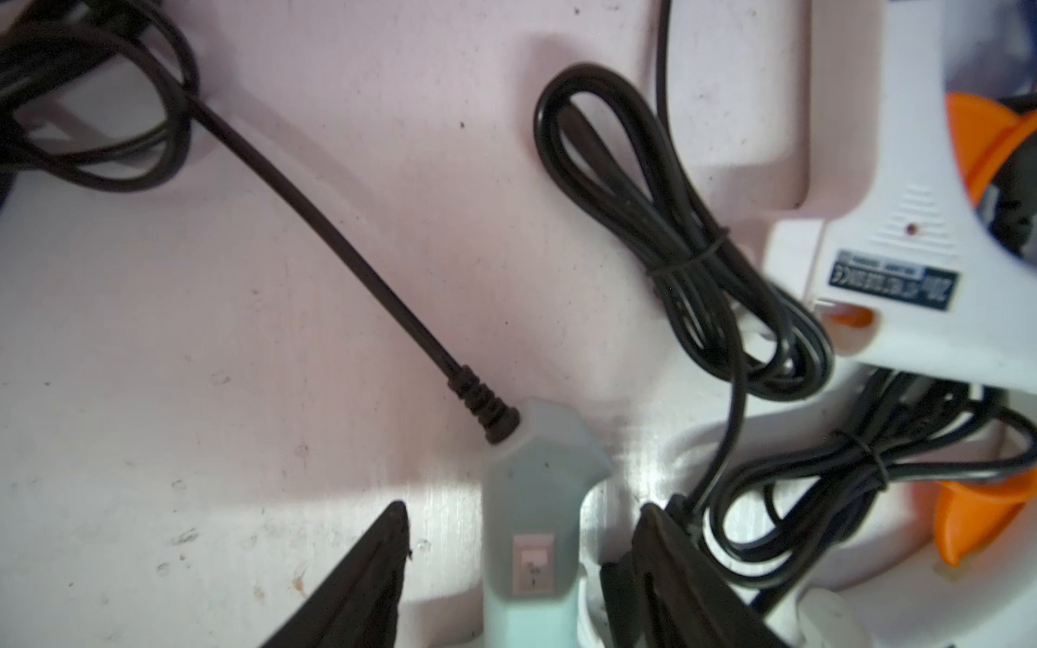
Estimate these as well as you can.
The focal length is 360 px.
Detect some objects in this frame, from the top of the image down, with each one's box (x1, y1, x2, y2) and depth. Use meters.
black cable bundle: [534, 1, 833, 525]; 0.091 m
black cable bundle: [709, 369, 1037, 614]; 0.109 m

